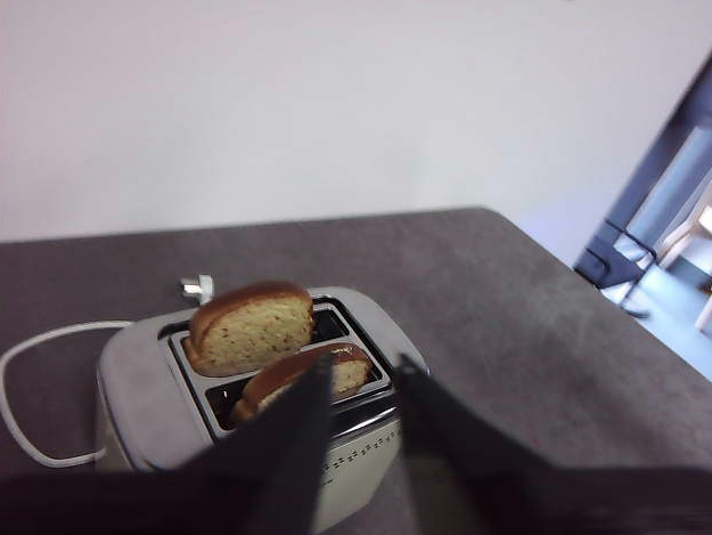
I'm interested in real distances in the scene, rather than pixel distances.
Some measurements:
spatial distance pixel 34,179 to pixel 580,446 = 791 millimetres
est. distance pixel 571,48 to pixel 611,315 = 553 millimetres
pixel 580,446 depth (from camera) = 693 millimetres
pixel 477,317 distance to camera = 869 millimetres
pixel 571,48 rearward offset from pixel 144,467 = 744 millimetres
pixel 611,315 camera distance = 999 millimetres
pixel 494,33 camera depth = 936 millimetres
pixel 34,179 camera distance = 665 millimetres
